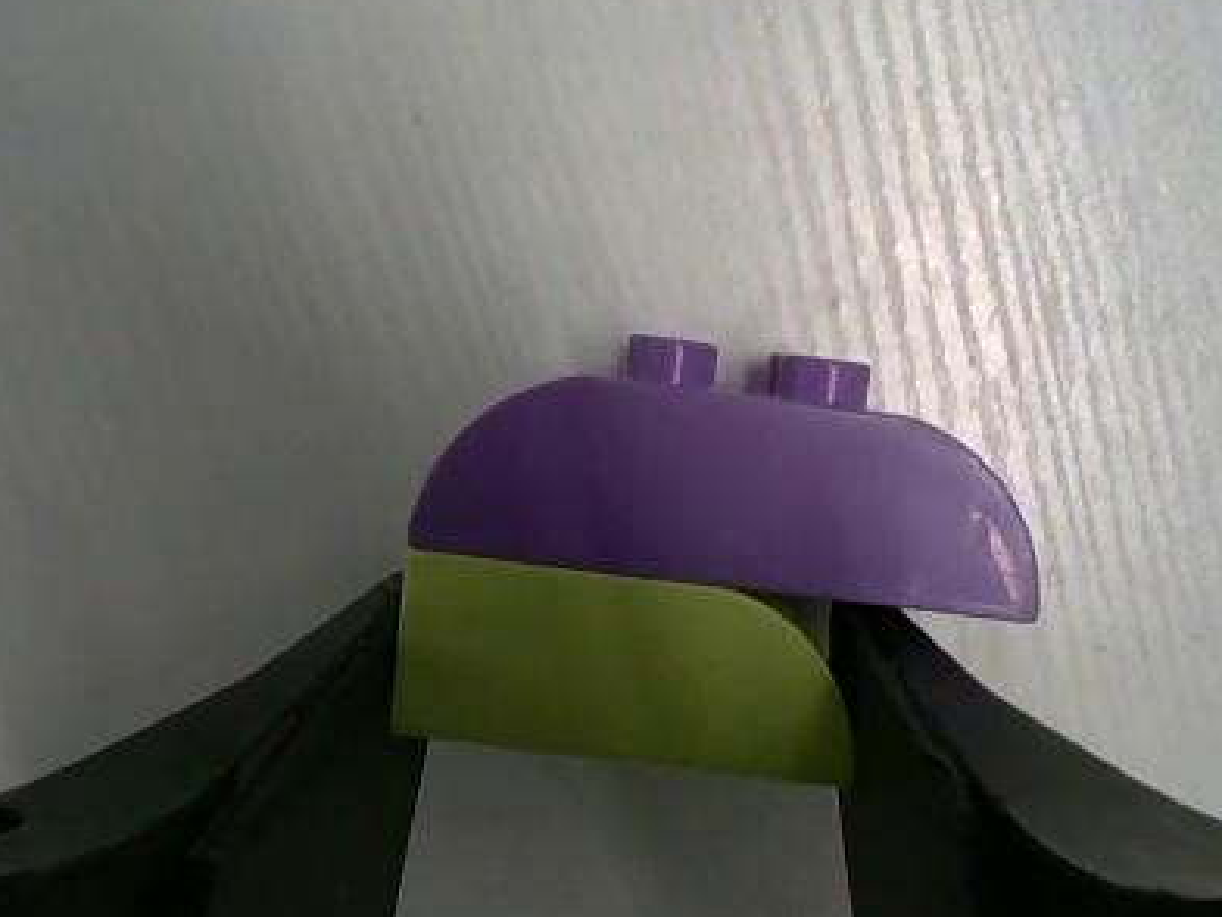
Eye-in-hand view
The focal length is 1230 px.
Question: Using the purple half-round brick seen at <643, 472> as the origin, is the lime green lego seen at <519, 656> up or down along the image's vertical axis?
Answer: Down.

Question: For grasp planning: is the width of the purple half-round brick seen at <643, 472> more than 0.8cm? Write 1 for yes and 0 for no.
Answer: 1

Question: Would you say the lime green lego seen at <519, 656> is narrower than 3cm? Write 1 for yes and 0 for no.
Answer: 1

